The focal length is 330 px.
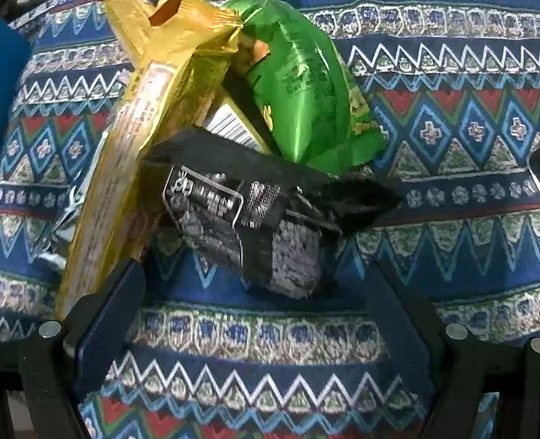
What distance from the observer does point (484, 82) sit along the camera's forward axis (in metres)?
0.177

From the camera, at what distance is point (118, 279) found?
0.094m

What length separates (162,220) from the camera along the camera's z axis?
0.201 metres

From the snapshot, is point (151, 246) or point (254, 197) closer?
point (254, 197)

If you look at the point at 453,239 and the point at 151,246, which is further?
the point at 151,246

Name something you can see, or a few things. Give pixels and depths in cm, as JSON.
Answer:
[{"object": "patterned tablecloth", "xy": [505, 59], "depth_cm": 17.1}, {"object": "green bag", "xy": [304, 86], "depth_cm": 14.0}, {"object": "black snack packet", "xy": [252, 218], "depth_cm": 10.5}]

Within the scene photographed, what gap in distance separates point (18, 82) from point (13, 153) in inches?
3.97

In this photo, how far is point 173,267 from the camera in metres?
0.196

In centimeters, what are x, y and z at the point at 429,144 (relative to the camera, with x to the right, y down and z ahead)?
(10.1, -4.4, 18.3)

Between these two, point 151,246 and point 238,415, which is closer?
point 238,415

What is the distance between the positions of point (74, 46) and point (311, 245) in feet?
0.901

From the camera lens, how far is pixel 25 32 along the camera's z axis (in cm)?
25.3

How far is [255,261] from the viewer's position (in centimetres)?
13.1

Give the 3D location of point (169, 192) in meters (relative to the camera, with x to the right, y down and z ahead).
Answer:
(-0.035, -0.009, 0.111)

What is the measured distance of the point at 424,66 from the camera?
18.5 centimetres

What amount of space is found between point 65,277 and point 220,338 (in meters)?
0.096

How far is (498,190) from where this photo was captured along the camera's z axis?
169 millimetres

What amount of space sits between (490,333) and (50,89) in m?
0.373
